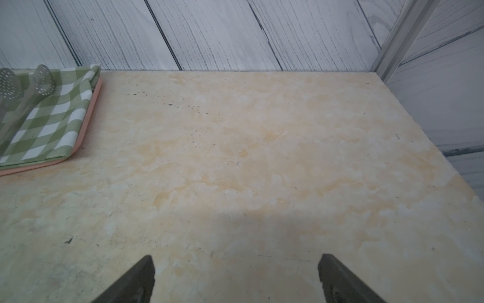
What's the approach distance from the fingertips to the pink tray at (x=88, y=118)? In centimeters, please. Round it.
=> 18
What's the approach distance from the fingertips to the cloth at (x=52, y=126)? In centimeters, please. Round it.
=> 17
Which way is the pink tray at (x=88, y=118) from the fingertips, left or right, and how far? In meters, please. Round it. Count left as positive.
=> +0.22
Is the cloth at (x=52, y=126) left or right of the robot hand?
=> left
